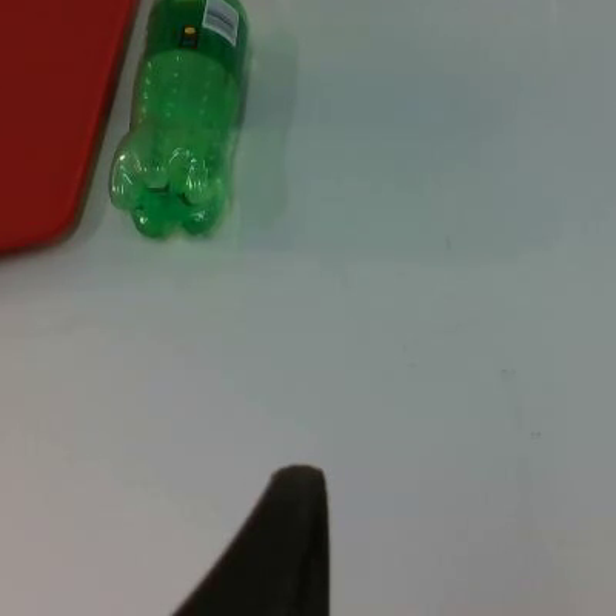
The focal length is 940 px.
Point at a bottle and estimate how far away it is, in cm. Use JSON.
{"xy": [173, 162], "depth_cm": 49.0}
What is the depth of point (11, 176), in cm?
54.7
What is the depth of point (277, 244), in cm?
50.9
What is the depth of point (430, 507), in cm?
40.7
